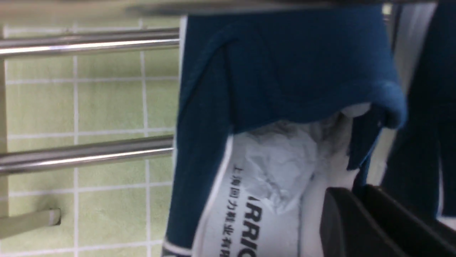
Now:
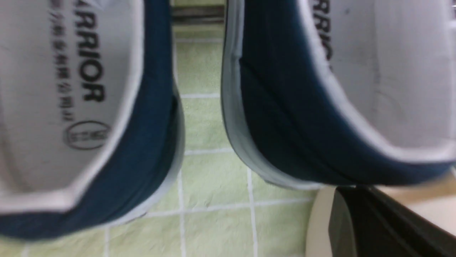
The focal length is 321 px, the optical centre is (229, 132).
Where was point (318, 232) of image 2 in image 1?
out of view
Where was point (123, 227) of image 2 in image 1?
out of view
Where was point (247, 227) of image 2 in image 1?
out of view
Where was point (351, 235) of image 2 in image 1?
on the gripper
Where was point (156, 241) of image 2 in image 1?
out of view
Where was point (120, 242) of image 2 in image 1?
out of view
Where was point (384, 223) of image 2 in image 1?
on the gripper
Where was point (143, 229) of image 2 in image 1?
out of view
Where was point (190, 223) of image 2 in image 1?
out of view
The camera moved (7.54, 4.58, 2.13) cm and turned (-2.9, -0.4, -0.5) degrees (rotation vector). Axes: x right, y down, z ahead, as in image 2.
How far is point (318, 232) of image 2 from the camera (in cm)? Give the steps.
Same point in image 1: out of view, so can't triangulate
Estimated depth ~ 21.6 cm
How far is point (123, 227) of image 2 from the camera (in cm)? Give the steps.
Same point in image 1: out of view, so can't triangulate
Estimated depth ~ 21.5 cm
